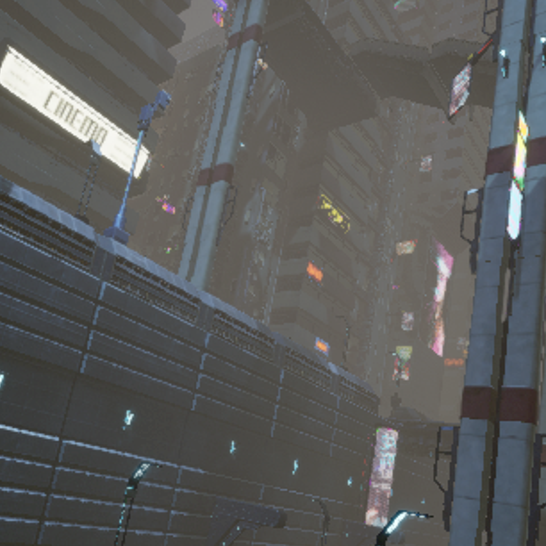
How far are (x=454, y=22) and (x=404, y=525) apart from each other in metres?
73.2

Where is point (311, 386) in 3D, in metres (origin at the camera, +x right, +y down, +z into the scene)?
(2.05, 6.47, 31.61)

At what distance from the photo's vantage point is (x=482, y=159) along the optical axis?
8591 cm

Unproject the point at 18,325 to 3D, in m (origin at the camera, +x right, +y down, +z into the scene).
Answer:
(-8.40, 1.78, 17.97)

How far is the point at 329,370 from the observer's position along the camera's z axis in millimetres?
34062

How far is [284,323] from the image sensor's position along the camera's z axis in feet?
160

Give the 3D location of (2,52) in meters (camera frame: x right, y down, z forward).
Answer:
(-14.42, -11.43, 30.86)

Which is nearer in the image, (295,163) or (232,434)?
(232,434)

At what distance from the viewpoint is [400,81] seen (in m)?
46.8

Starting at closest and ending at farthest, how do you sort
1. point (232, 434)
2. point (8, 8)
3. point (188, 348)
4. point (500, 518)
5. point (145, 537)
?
1. point (500, 518)
2. point (145, 537)
3. point (188, 348)
4. point (232, 434)
5. point (8, 8)

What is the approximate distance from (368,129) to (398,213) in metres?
15.0

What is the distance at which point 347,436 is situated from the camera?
34.3 m

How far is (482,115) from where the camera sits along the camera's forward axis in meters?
87.0

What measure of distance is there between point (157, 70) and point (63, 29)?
25.9ft

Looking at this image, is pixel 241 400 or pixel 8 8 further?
pixel 8 8

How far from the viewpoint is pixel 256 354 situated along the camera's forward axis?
28.8 meters

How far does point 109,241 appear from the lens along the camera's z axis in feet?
74.1

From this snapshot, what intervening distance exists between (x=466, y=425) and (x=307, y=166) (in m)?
39.3

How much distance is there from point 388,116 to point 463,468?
58716 mm

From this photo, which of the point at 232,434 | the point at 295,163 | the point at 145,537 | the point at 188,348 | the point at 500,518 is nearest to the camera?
the point at 500,518

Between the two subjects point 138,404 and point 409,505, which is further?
point 409,505

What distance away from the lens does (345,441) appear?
34.1 metres

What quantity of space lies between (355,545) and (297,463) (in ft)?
22.8
